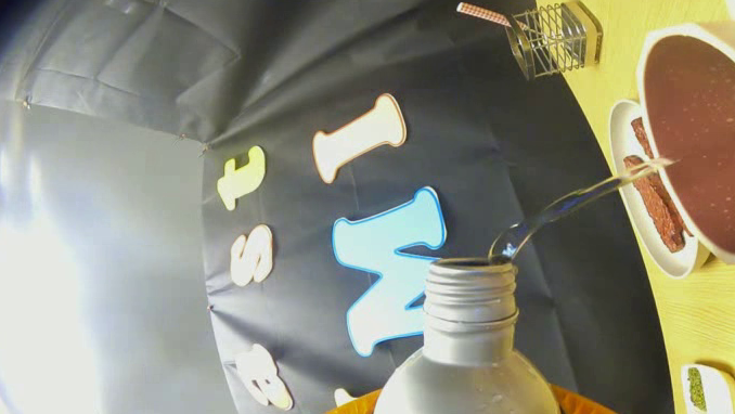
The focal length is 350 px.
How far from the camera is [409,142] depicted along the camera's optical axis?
0.805 m

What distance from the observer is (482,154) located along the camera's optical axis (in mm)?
687

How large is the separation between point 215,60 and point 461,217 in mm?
940

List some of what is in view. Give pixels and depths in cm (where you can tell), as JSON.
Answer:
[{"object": "thin clear stream", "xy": [577, 198]}, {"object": "small white dish", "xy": [710, 406], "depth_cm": 15.5}, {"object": "small white plate", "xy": [628, 133]}, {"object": "little wire basket", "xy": [553, 39]}, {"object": "silver bottle", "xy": [466, 410], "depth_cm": 8.0}]

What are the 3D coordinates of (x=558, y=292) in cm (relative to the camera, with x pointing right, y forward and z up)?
(32.5, 53.0, -16.6)

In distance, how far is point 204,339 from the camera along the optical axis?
1179 millimetres

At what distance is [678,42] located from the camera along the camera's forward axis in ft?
0.196

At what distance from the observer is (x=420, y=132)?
79.3 centimetres

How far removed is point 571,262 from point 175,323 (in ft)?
4.488

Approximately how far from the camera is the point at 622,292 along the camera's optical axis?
0.463 meters

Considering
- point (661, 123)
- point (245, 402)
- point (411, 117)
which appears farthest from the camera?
point (245, 402)

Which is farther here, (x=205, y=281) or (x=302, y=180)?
(x=205, y=281)

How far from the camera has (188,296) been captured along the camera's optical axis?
1.242 meters

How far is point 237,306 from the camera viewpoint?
1.074 metres

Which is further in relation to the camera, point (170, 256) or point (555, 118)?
point (170, 256)

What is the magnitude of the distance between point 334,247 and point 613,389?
69.8 centimetres

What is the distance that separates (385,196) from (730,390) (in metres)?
0.742

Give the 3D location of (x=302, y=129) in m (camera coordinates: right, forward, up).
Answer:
(-0.206, 1.060, 0.270)
